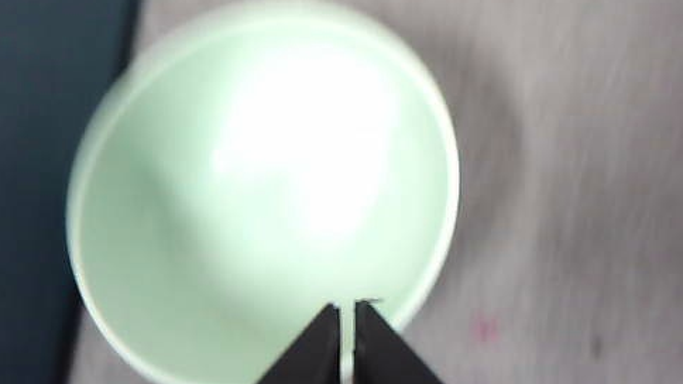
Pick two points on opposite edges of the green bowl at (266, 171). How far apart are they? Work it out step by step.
Actual size ≈ 14.3 cm
Edge pixels: (72, 261), (451, 122)
Size in the image = √((451 - 72)² + (261 - 122)²) = 404 px
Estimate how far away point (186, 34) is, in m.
0.313
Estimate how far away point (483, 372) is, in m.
0.227
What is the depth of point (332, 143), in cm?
27.3
